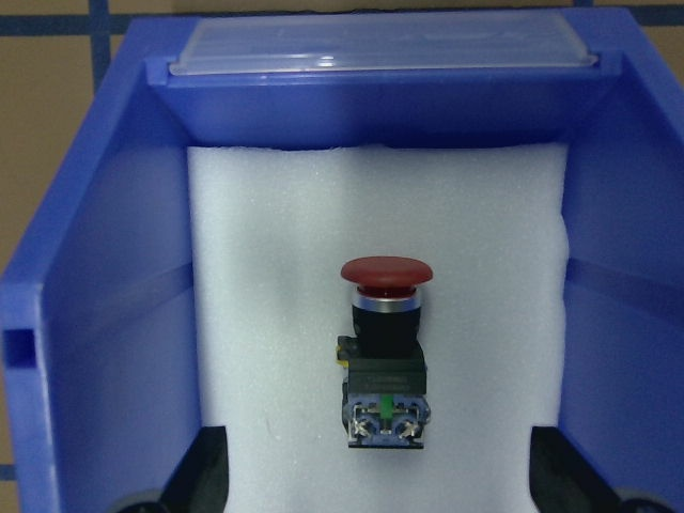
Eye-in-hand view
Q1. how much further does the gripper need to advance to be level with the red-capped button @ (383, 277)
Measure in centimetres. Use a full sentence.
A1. The remaining forward travel before the fingers are even with the red-capped button @ (383, 277) is 4.0 cm.

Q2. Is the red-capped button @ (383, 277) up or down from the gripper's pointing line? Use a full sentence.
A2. To aim directly at the red-capped button @ (383, 277), the end effector must shift, in its own frame, up.

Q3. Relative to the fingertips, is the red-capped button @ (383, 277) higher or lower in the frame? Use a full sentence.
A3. The red-capped button @ (383, 277) is higher in the frame.

